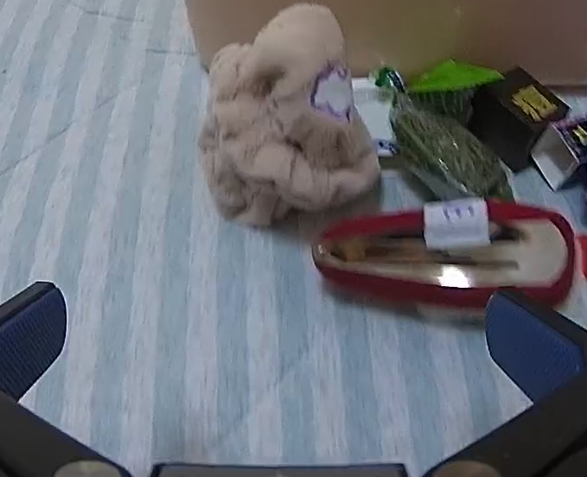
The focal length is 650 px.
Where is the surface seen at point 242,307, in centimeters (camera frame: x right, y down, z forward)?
(-2.1, 2.9, 27.0)

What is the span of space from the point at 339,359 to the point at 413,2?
0.176m

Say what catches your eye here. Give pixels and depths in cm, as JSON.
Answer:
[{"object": "red hair clip", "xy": [442, 250], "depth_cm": 24.5}, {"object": "small black box", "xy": [524, 111], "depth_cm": 30.1}, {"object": "green packet", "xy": [446, 150], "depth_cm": 27.7}, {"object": "beige plush scrunchie", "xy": [286, 124], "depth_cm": 24.4}]

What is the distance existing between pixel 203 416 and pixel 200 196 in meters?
0.109

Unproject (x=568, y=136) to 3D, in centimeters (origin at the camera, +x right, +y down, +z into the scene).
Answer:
(13.6, -4.6, 29.5)

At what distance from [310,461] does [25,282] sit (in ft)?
0.478

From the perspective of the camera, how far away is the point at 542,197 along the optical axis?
0.305m

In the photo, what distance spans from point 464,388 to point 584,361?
0.157 metres

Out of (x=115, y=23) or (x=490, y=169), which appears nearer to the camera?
(x=490, y=169)

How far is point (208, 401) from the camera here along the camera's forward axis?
0.806 feet

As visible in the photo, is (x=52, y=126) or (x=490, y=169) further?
(x=52, y=126)

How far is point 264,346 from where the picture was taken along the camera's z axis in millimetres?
259

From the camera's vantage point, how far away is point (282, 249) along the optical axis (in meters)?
0.287

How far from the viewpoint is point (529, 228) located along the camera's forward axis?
0.771ft

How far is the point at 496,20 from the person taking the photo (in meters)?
0.308

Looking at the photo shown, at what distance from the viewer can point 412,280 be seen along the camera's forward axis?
245mm

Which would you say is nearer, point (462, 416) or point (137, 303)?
point (462, 416)

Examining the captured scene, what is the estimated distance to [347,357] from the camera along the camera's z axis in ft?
0.843
